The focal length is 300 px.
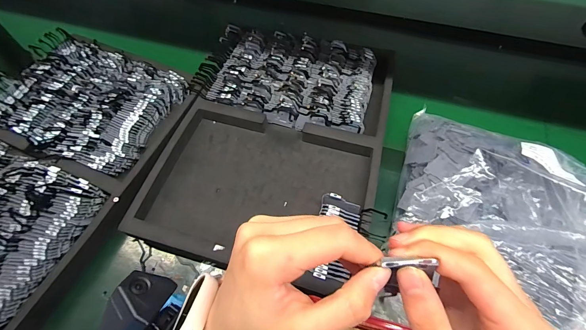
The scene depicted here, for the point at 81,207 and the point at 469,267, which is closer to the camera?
the point at 469,267

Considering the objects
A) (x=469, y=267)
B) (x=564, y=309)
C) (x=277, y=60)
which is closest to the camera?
(x=469, y=267)

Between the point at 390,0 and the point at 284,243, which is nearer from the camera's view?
the point at 284,243

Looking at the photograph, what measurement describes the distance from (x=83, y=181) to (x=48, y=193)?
4.8 cm

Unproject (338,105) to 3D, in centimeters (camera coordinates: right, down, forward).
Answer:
(7.0, -9.3, 46.2)

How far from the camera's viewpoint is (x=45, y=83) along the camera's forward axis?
1.603 feet

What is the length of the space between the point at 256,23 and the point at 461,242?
109.0cm

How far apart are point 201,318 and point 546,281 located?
0.871 ft

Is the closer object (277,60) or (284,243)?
(284,243)

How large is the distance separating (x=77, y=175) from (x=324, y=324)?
42.7 centimetres

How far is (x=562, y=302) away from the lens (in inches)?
9.01

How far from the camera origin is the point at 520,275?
0.815 feet

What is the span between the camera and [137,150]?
1.478 feet

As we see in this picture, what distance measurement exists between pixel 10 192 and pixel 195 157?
24.3cm

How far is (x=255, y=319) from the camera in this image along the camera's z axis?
14.1cm

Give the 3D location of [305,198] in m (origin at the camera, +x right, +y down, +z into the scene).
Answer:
(0.017, 0.046, 0.414)

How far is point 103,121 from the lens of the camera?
1.485ft

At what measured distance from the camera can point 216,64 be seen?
0.507 metres

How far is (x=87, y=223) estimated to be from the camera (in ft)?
1.279

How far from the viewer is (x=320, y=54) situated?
0.533 metres

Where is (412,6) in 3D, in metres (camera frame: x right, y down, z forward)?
(0.364, -0.484, 0.906)

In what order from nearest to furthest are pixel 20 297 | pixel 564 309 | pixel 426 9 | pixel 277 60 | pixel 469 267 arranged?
pixel 469 267 → pixel 564 309 → pixel 20 297 → pixel 277 60 → pixel 426 9

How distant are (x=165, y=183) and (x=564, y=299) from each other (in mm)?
442
